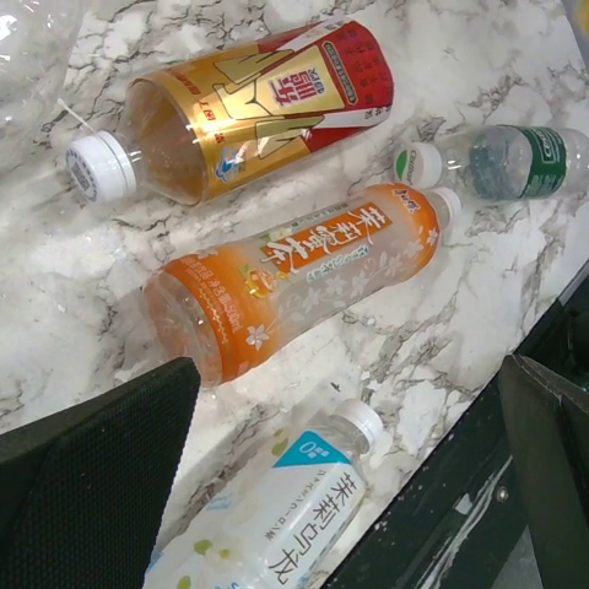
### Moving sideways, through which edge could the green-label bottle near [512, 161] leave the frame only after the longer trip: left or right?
left

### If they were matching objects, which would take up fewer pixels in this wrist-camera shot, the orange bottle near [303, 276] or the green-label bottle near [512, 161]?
the green-label bottle

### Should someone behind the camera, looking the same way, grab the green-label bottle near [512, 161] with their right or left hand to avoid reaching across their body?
right

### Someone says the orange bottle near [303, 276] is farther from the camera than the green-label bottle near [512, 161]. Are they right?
no

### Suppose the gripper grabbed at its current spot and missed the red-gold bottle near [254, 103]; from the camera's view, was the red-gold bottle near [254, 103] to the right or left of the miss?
left

